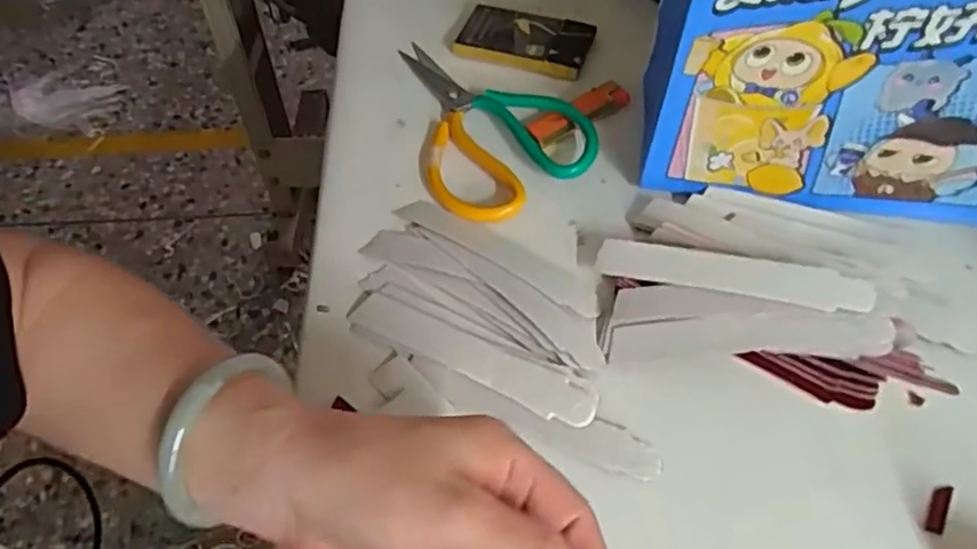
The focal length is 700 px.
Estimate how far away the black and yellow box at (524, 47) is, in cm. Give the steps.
Edges: (462, 25), (588, 54)
Physical size parallel to the image plane ≈ 10.0 cm
Apparent size = √((588 - 462)² + (54 - 25)²) = 129 px
Depth = focal length × physical size / apparent size = 700 × 10.0 / 129 = 54.3 cm
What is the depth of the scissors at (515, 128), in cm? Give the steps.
Edges: (399, 55), (595, 130)
Physical size parallel to the image plane ≈ 15.0 cm
Apparent size = √((595 - 399)² + (130 - 55)²) = 210 px
Depth = focal length × physical size / apparent size = 700 × 15.0 / 210 = 50.0 cm
